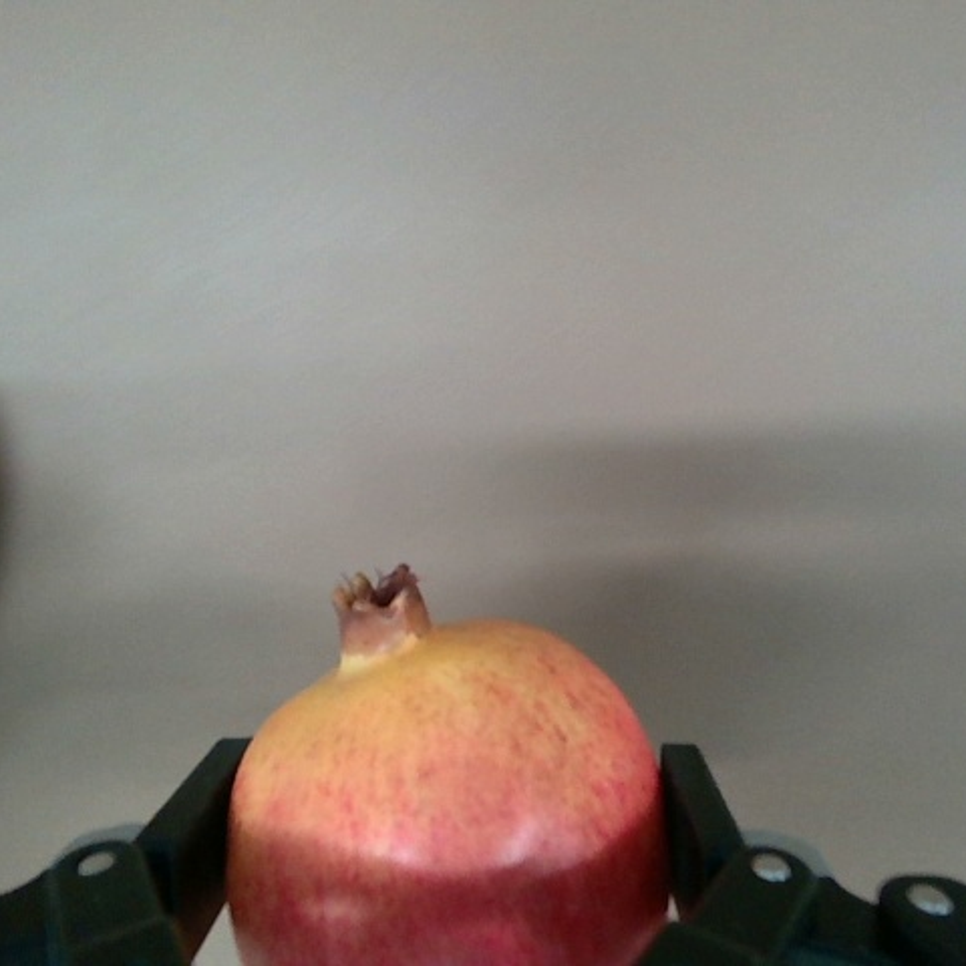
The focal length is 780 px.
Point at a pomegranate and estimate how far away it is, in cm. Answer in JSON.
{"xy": [445, 806], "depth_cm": 11.5}
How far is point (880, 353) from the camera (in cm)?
27.1
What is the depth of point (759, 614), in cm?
28.7
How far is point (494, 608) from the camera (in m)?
0.287
